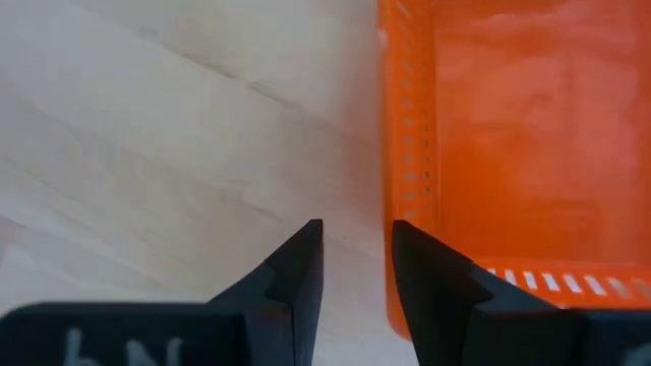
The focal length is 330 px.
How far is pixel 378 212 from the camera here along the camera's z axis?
5.98 inches

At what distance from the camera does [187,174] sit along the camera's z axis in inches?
5.61

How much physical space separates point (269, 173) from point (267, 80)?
0.136 feet

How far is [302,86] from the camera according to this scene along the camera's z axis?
14.8 centimetres

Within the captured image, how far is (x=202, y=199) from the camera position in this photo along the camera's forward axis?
0.143m

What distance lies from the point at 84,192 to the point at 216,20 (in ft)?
0.307

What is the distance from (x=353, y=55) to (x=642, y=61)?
12.8 cm

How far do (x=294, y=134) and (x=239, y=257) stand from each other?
0.198ft

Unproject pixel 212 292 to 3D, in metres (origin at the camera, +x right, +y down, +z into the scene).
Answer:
(-0.050, 0.050, 0.144)

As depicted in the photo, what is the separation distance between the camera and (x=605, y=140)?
146 mm

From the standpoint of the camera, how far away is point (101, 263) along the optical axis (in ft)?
0.453

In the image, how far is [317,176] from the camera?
0.488ft

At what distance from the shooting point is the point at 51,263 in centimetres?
13.6

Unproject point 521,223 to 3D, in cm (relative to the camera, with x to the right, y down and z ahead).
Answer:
(9.1, 2.0, 15.0)

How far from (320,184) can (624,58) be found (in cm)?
14.7

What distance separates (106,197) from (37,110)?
1.80 inches

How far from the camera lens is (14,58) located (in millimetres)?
134

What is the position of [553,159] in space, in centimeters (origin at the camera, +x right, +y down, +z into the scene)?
(10.5, -0.9, 14.8)
